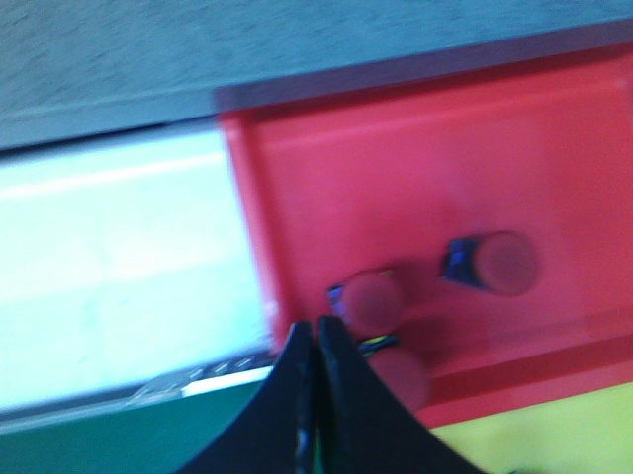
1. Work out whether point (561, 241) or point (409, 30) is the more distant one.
It would be point (561, 241).
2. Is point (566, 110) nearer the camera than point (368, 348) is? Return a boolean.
false
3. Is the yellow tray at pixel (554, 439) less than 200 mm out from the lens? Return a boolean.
false
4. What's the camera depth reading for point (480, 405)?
The depth is 315 mm.
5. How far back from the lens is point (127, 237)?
It's 347 mm away.
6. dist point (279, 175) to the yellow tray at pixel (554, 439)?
270 mm
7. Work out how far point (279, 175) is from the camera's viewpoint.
I'd say 354 mm.
